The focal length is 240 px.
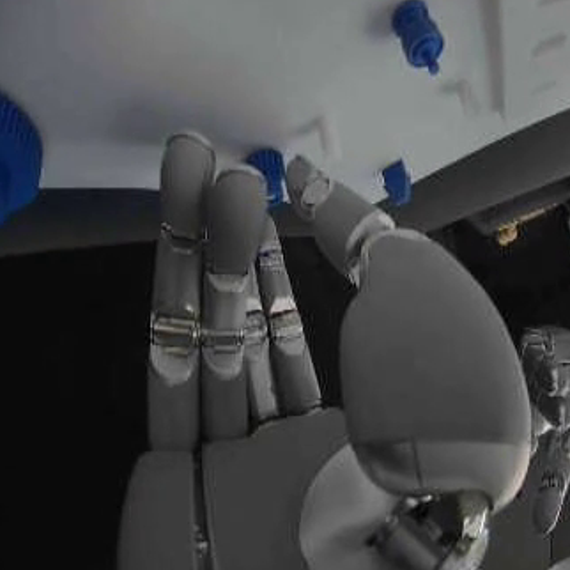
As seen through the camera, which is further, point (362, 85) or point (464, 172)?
point (464, 172)

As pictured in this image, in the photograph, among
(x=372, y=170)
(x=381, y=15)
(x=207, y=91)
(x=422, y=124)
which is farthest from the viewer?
(x=372, y=170)

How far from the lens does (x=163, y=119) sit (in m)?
0.081

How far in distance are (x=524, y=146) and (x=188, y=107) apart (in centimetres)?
29.3

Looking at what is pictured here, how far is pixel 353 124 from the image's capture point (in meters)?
0.110

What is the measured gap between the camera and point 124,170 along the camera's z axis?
3.93 inches

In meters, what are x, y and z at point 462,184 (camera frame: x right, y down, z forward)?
(0.225, -0.104, 0.240)

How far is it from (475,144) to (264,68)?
6.81 inches

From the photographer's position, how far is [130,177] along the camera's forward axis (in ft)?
0.350

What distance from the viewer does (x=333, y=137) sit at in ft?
0.335

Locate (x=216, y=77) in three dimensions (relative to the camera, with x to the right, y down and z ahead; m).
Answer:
(-0.026, -0.057, 0.070)

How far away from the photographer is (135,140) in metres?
0.085

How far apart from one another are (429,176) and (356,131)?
13.8cm

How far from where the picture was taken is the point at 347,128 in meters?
0.113

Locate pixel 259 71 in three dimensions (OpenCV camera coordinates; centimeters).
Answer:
(-1.1, -6.0, 7.2)

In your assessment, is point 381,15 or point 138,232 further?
point 138,232

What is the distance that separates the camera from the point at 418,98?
9.2 cm

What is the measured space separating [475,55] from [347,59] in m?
0.060

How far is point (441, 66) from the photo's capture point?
0.236ft

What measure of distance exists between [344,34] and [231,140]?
0.064m

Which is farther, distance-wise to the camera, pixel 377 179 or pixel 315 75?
pixel 377 179

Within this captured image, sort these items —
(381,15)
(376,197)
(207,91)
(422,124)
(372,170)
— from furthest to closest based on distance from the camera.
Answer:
(376,197), (372,170), (422,124), (207,91), (381,15)
